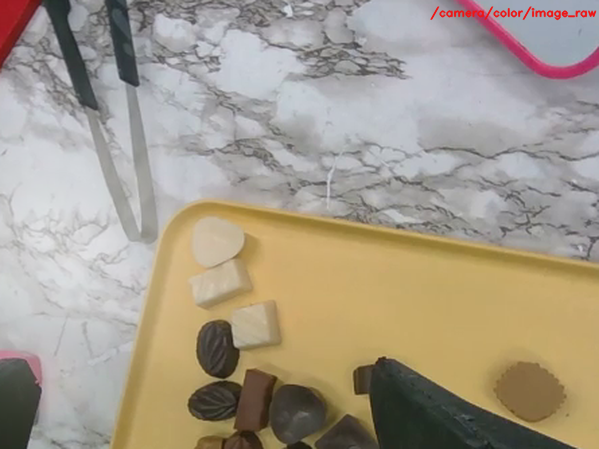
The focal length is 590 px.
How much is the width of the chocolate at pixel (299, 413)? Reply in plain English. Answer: About 3.3 cm across.
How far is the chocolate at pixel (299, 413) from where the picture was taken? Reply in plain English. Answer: It's roughly 32.3 cm from the lens.
